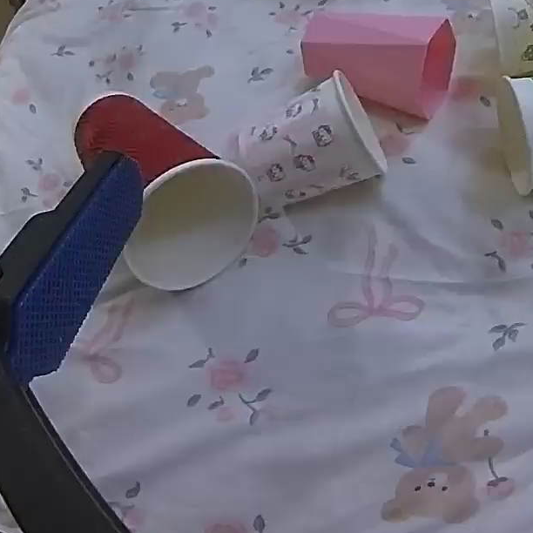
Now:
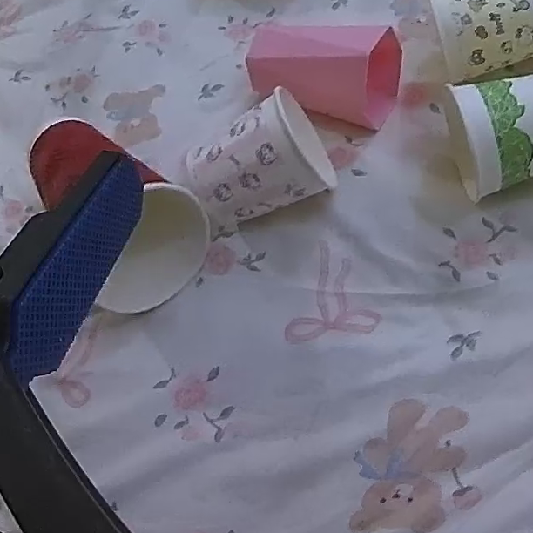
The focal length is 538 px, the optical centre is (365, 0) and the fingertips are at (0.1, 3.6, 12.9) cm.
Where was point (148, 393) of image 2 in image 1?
[183, 373]
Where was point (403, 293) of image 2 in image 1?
[448, 281]
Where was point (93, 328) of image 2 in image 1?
[129, 305]
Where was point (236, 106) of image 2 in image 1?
[286, 90]
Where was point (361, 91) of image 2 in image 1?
[416, 80]
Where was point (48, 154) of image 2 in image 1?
[93, 128]
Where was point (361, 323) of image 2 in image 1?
[405, 310]
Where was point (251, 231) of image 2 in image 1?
[298, 213]
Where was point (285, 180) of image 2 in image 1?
[339, 163]
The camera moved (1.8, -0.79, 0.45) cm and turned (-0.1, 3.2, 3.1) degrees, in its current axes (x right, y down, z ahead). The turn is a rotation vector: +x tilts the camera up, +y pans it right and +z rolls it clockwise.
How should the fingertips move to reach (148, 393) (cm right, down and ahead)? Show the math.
In image 1: (183, 373)
Lens distortion: too large to triangulate
Depth by eye ≈ 21.3 cm
Right of the camera ≈ -11.6 cm
Down from the camera ≈ 21.1 cm
Offset = (right, down, depth) - fingertips = (-11.6, 21.1, 21.3) - (0.1, 3.6, 12.9) = (-11.7, 17.5, 8.4) cm
If I closed now, would that point be between the fingertips? no
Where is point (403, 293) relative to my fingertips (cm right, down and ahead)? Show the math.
In image 1: (448, 281)
Lens distortion: too large to triangulate
Depth by eye ≈ 25.8 cm
Right of the camera ≈ 2.1 cm
Down from the camera ≈ 15.7 cm
Offset = (right, down, depth) - fingertips = (2.1, 15.7, 25.8) - (0.1, 3.6, 12.9) = (2.0, 12.1, 12.9) cm
If I closed now, would that point be between the fingertips? no
